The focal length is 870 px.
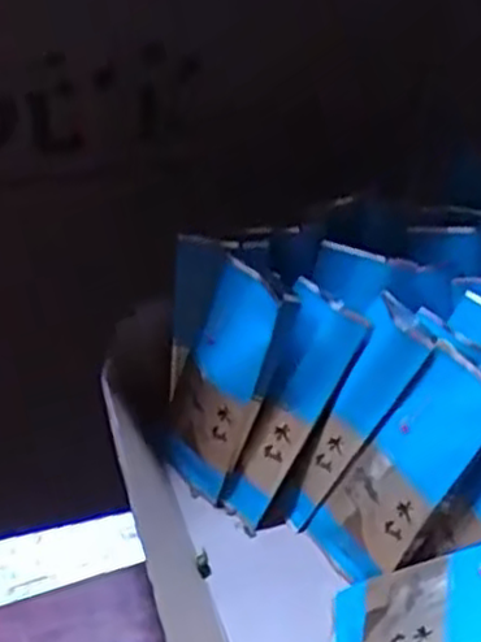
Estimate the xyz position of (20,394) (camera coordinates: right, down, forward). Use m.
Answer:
(-0.167, 0.056, 0.655)

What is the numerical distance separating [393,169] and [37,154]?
24.5 centimetres

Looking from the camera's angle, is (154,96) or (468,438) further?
(154,96)

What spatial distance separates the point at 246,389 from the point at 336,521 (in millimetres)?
85

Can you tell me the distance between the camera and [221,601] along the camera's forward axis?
445 millimetres

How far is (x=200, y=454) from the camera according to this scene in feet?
1.563

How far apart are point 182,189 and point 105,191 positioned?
4.8cm

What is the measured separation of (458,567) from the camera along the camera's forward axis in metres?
0.405

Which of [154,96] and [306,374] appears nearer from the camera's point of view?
[306,374]

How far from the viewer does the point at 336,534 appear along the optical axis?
454 millimetres

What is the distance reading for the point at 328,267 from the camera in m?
0.476

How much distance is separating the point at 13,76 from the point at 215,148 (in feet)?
0.444

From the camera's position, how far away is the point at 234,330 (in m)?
0.457

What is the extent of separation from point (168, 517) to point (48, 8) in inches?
10.01

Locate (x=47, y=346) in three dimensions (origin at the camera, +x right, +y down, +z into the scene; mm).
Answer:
(-137, 18, 617)

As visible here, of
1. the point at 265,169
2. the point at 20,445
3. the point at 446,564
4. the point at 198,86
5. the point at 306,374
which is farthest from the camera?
the point at 20,445

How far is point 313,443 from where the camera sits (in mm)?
460

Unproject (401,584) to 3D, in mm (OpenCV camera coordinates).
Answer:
(77, 127, 417)

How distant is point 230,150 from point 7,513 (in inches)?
15.53

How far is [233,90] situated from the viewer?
511mm

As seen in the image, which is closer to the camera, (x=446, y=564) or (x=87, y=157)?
(x=446, y=564)

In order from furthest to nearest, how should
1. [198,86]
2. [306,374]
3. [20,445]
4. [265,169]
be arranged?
[20,445] → [265,169] → [198,86] → [306,374]

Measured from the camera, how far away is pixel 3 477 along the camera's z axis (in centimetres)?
71.6
